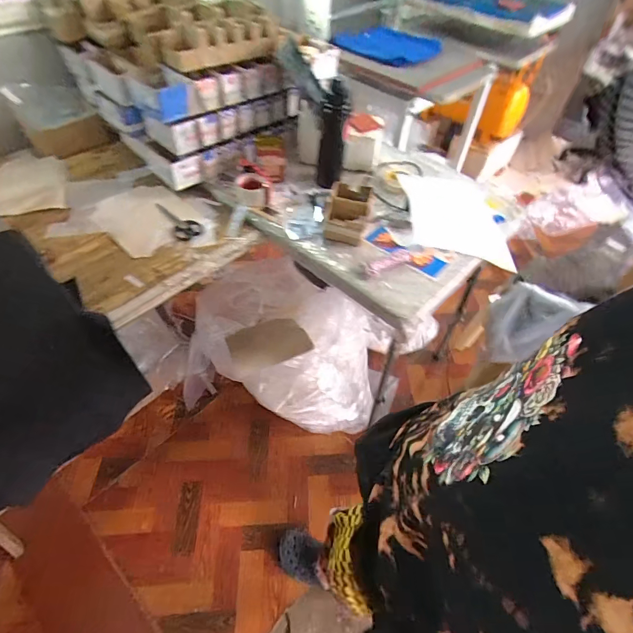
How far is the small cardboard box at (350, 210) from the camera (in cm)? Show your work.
Edges: (360, 185), (345, 244)
Actual span ~ 15.5 cm
Span in pixels = sqrt((360 - 345)**2 + (244 - 185)**2) = 61 px
Focal length ~ 380 px
Depth = focal length * actual span / span in pixels = 380 * 15.5 / 61 = 96.6 cm
